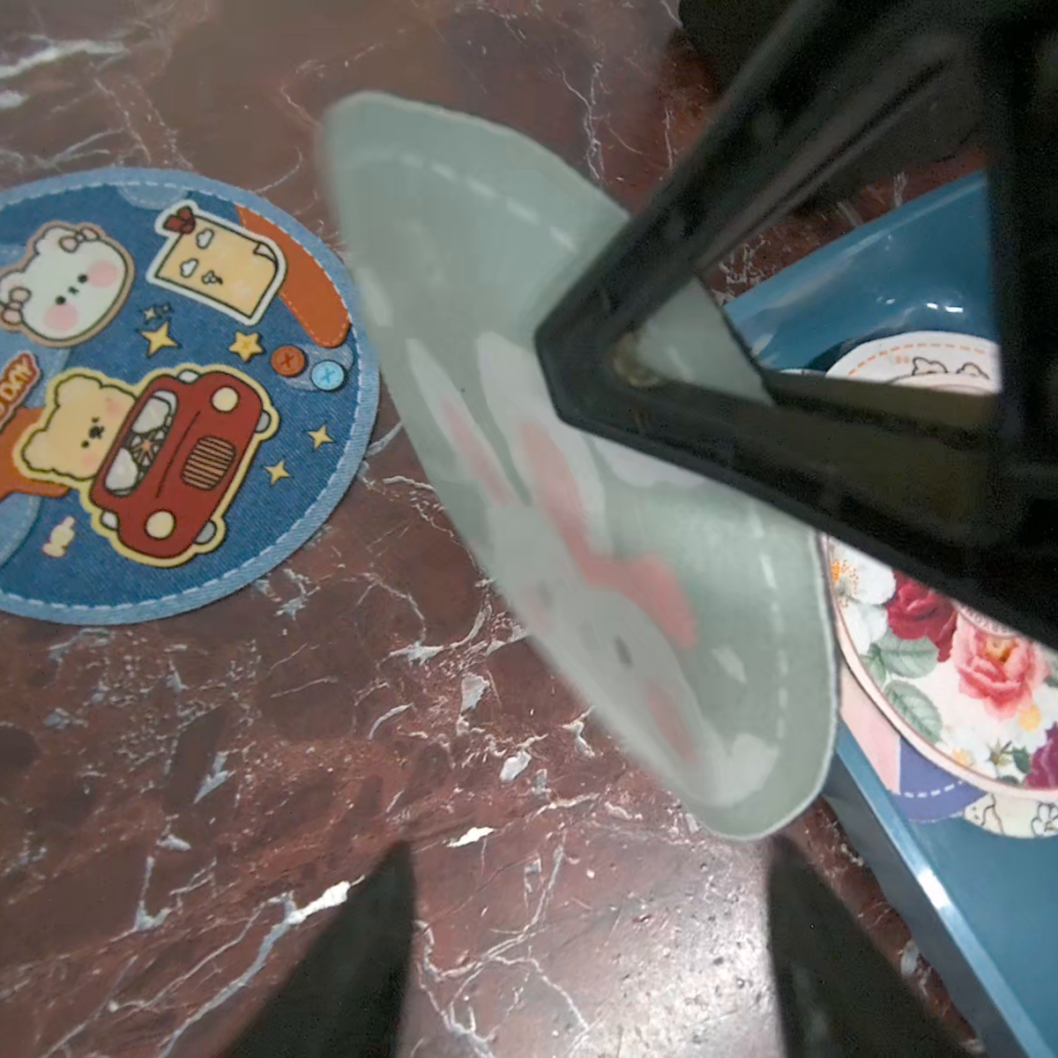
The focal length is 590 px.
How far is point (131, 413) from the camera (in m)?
0.231
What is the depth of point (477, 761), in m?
0.228
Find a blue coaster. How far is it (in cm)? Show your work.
Position in the image: (107, 435)
Opposite edges: (114, 169), (114, 622)
Span in the image = 622 - 169 = 453 px
Actual span: about 18.2 cm
Depth = focal length * actual span / span in the image = 590 * 18.2 / 453 = 23.7 cm
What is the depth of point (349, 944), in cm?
7.1
